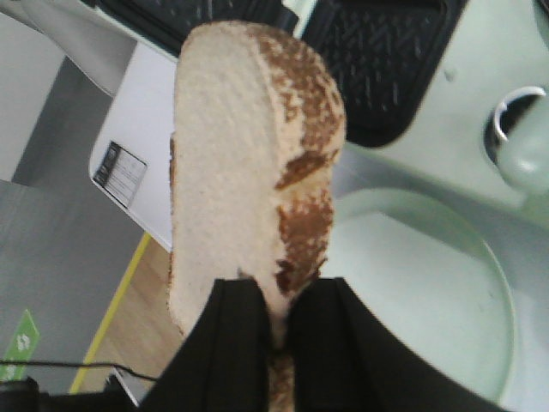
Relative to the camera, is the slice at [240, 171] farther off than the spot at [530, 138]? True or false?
False

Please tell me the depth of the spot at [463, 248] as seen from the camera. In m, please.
0.299

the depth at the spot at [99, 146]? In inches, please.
28.2

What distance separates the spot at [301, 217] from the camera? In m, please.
0.099

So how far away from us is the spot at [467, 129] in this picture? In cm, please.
26.7

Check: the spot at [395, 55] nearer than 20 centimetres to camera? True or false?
False

